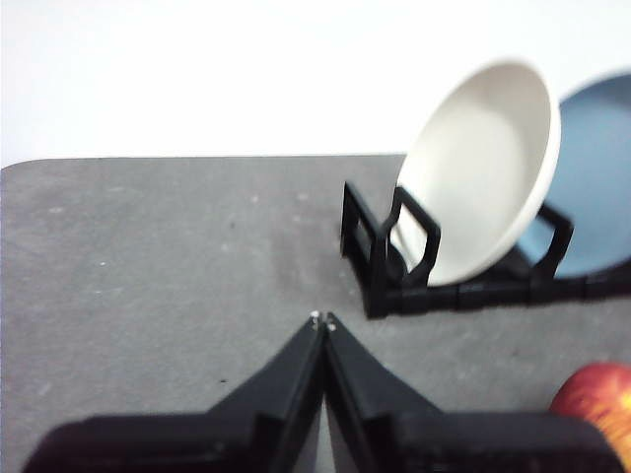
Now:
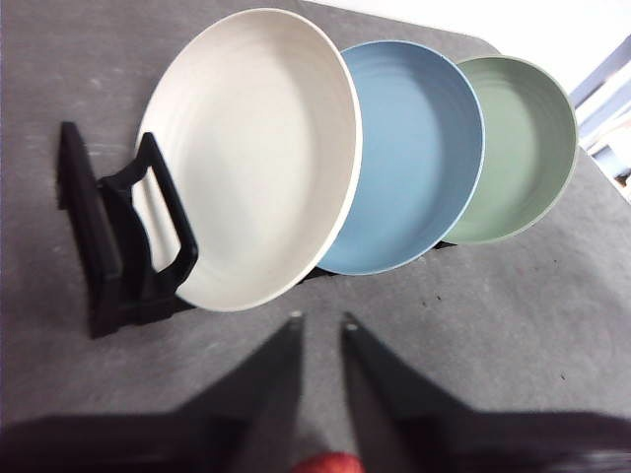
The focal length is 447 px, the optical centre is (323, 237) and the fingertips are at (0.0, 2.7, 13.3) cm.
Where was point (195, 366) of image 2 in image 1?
[451, 346]
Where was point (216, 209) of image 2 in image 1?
[453, 227]
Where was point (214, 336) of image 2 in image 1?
[466, 330]
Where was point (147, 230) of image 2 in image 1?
[402, 258]
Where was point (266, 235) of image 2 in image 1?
[492, 226]
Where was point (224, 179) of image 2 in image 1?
[457, 205]
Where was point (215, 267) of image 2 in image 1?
[458, 262]
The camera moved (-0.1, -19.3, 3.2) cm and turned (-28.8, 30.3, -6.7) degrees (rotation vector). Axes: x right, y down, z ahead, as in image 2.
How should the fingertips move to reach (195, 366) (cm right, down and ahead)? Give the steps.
Match in image 1: (451, 346)
Lens distortion: small
With the camera's turn undone = (451, 346) rotated by (28.8, -30.3, 6.7) degrees = (204, 111)
Parallax in y = 111 − 366 = -255 px
Pixels from centre = 111 − 237 = -126 px
Depth = (focal length × move down − pixels from centre × move ahead) ÷ parallax = (447 × (-19.3) − (-126) × 3.2) ÷ (-255) = (-8627.1 − (-403.2)) ÷ (-255) = -8223.9 ÷ (-255) = 32.3 cm
Right of the camera = (x − centre x) × depth ÷ focal length = (195 − 323) × 32.3 ÷ 447 = -9.2 cm
Down from the camera = (y − centre y) × depth ÷ focal length = (366 − 237) × 32.3 ÷ 447 = 9.3 cm
Offset = (right, down, depth) − fingertips = (-9.2, 9.3, 32.3) − (0.0, 2.7, 13.3) = (-9.2, 6.6, 19.0) cm
If I closed now, would that point be between the fingertips? no
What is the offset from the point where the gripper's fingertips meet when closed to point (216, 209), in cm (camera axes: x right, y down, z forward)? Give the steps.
Match in image 1: (453, 227)
Lens distortion: small
With the camera's turn undone = (453, 227) rotated by (28.8, -30.3, 6.7) degrees = (223, -22)
Parallax in y = -22 − 209 = -231 px
Pixels from centre = -22 − 237 = -259 px
Depth = (focal length × move down − pixels from centre × move ahead) ÷ parallax = (447 × (-19.3) − (-259) × 3.2) ÷ (-231) = (-8627.1 − (-828.8)) ÷ (-231) = -7798.3 ÷ (-231) = 33.8 cm
Right of the camera = (x − centre x) × depth ÷ focal length = (216 − 323) × 33.8 ÷ 447 = -8.1 cm
Down from the camera = (y − centre y) × depth ÷ focal length = (209 − 237) × 33.8 ÷ 447 = -2.1 cm
Offset = (right, down, depth) − fingertips = (-8.1, -2.1, 33.8) − (0.0, 2.7, 13.3) = (-8.1, -4.8, 20.5) cm
If I closed now, would that point be between the fingertips? no
